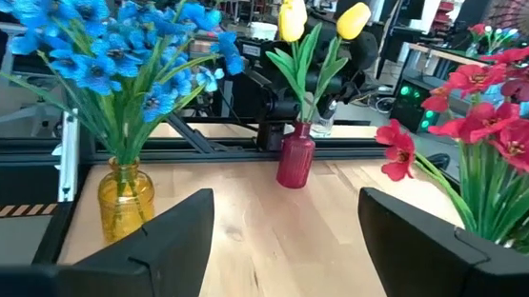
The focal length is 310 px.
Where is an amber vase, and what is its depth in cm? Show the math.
Pixel: (127, 202)
Opposite edges: (98, 203), (154, 195)
Size in the image = sqrt((154 - 98)^2 + (203 - 195)^2) = 57 px
Physical size ≈ 6.4 cm
Distance = focal length * physical size / size in the image = 310 * 6.4 / 57 = 34.8 cm
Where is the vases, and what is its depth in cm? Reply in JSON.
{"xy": [295, 160], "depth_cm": 56.2}
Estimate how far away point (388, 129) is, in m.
0.230
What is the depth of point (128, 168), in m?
0.359
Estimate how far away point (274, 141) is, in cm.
65.3
